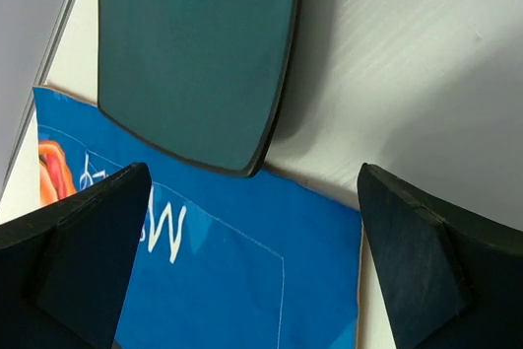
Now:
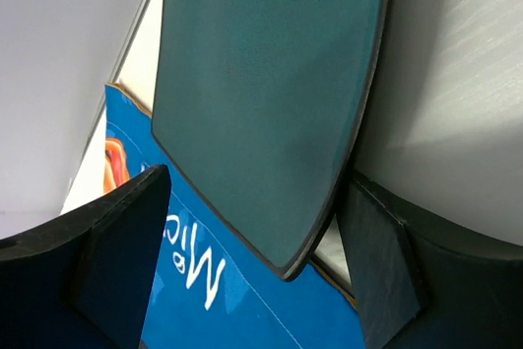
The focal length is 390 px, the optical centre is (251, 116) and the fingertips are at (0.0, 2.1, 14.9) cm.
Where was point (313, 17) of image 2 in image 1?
out of view
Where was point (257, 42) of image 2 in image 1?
out of view
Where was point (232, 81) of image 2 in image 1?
[179, 36]
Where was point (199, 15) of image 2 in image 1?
out of view
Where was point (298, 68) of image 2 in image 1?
[239, 8]
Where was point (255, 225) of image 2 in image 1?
[216, 147]
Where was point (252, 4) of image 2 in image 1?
out of view
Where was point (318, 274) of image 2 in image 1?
[272, 175]
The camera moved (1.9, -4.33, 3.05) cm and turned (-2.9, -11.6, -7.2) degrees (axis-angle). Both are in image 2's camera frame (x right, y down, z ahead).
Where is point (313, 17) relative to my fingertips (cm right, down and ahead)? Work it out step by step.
Same point in image 1: out of view, so can't triangulate
Estimated depth ≈ 14.4 cm
Right of the camera = (x - centre x) × depth / focal length = (313 - 251) × 14.4 / 390 = 2.3 cm
Down from the camera = (y - centre y) × depth / focal length = (17 - 116) × 14.4 / 390 = -3.7 cm
Offset = (right, down, depth) - fingertips = (2.3, -3.7, 14.4) - (0.0, 2.1, 14.9) = (2.3, -5.8, -0.5) cm
Is that point where the fingertips would close? no
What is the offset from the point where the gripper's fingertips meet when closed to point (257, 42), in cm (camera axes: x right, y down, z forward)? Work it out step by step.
Same point in image 1: out of view, so can't triangulate
Estimated depth ≈ 17.4 cm
Right of the camera = (x - centre x) × depth / focal length = (257 - 251) × 17.4 / 390 = 0.3 cm
Down from the camera = (y - centre y) × depth / focal length = (42 - 116) × 17.4 / 390 = -3.3 cm
Offset = (right, down, depth) - fingertips = (0.3, -3.3, 17.4) - (0.0, 2.1, 14.9) = (0.3, -5.4, 2.5) cm
Is that point where the fingertips would close? no
